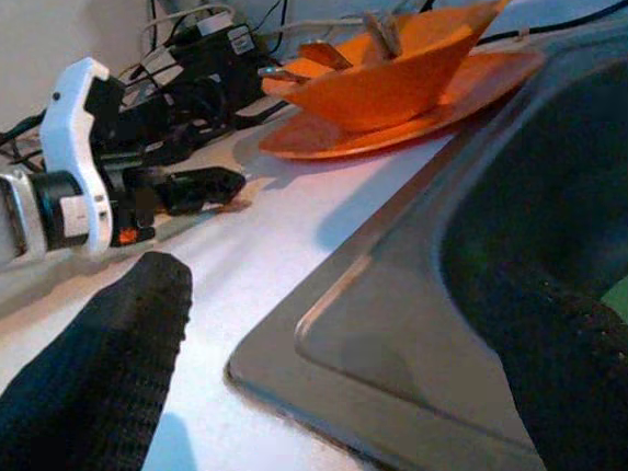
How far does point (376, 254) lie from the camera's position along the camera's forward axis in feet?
0.70

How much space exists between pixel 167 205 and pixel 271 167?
4.49 inches

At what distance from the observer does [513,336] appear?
0.09 m

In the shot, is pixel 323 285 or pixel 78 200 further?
pixel 78 200

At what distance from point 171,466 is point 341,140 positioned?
27.5 centimetres

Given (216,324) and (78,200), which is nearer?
(216,324)

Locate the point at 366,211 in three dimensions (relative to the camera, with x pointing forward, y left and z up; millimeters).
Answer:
(257, -30, 14)

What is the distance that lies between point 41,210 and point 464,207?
0.24 meters

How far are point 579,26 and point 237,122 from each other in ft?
1.25

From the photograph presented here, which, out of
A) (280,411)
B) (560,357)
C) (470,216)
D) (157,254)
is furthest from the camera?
(470,216)

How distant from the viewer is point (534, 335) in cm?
8.0

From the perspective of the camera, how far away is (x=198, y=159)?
50.9 centimetres

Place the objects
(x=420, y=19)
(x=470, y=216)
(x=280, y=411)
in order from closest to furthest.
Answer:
(x=280, y=411), (x=470, y=216), (x=420, y=19)

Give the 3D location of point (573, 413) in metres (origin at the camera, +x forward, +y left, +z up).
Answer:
(0.070, -0.041, -0.028)

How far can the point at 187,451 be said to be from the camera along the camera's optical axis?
0.507 feet

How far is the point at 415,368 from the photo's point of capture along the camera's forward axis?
0.15m

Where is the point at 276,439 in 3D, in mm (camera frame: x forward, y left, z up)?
(146, 12, -68)

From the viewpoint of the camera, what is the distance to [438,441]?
0.405ft

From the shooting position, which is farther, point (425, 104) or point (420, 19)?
point (420, 19)

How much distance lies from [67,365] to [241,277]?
178mm

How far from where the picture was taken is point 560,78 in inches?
13.59

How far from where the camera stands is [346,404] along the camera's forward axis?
5.73 inches

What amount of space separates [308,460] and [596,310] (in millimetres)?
98
